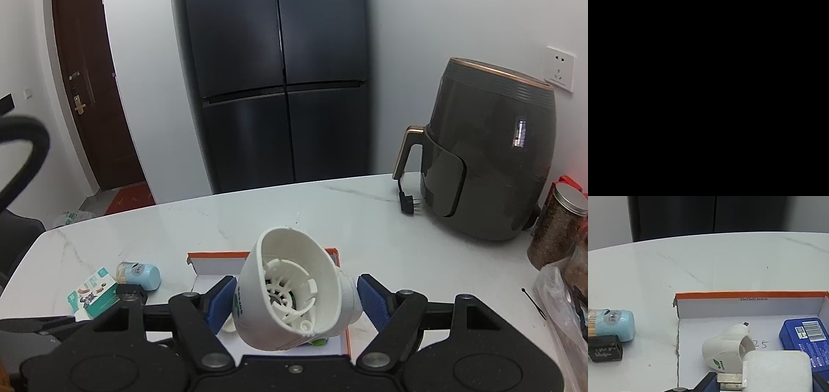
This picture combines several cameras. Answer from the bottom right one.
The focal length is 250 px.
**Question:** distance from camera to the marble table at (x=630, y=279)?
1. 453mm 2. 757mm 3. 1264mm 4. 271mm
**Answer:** 1

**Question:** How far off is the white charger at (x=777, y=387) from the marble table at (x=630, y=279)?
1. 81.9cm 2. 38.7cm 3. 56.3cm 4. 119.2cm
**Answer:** 2

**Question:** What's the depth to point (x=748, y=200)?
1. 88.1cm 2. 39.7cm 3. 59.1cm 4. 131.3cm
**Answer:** 4

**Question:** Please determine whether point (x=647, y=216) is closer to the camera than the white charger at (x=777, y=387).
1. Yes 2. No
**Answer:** 2

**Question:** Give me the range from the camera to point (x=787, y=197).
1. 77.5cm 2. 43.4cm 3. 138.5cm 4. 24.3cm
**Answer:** 3

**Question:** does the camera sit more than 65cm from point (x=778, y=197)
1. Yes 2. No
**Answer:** 1

